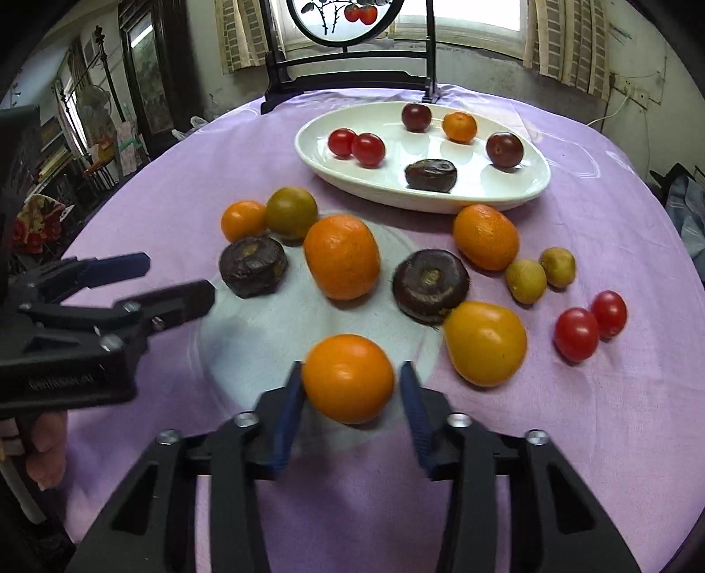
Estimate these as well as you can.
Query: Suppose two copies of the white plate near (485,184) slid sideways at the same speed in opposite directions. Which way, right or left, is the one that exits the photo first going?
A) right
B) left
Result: A
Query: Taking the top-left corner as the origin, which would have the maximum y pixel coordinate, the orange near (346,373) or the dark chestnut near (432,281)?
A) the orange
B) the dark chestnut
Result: A
